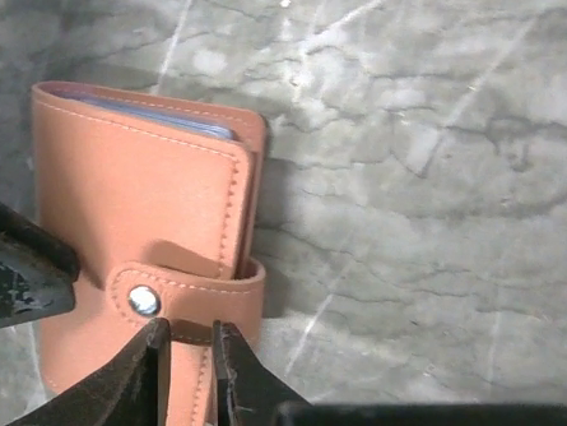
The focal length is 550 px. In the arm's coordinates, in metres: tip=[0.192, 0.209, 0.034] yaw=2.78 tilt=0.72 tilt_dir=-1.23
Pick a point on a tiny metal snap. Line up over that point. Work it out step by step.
Tiny metal snap: at (144, 300)
Going straight down, the gripper lands at: (238, 296)
Gap right in the picture: about -0.020 m
Gap up in the picture: about 0.002 m
Picture right, in the arm's axes = (cos(yaw), sin(yaw)) = (cos(2.78), sin(2.78)) = (-0.935, 0.354)
Picture up, in the arm's axes = (-sin(yaw), cos(yaw)) = (-0.354, -0.935)
Move = gap right * picture right + gap up * picture up = -0.020 * (-0.935, 0.354) + 0.002 * (-0.354, -0.935) = (0.018, -0.009) m
Goal = tip + move = (0.192, 0.209) + (0.018, -0.009) = (0.210, 0.200) m
Distance to move = sqrt(0.018^2 + (-0.009)^2) = 0.02012 m
Already lined up (within 0.02 m)? 0.02012 >= 0.02, so no
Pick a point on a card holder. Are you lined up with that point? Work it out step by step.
Card holder: at (148, 160)
Going straight down, the gripper lands at: (238, 296)
Gap right in the picture: about -0.017 m
Gap up in the picture: about 0.044 m
Picture right, in the arm's axes = (cos(yaw), sin(yaw)) = (cos(2.78), sin(2.78)) = (-0.935, 0.354)
Picture up, in the arm's axes = (-sin(yaw), cos(yaw)) = (-0.354, -0.935)
Move = gap right * picture right + gap up * picture up = -0.017 * (-0.935, 0.354) + 0.044 * (-0.354, -0.935) = (0.000, -0.047) m
Goal = tip + move = (0.192, 0.209) + (0.000, -0.047) = (0.192, 0.162) m
Distance to move = sqrt(0.000^2 + (-0.047)^2) = 0.047 m
Lined up (within 0.02 m)? 0.047 >= 0.02, so no
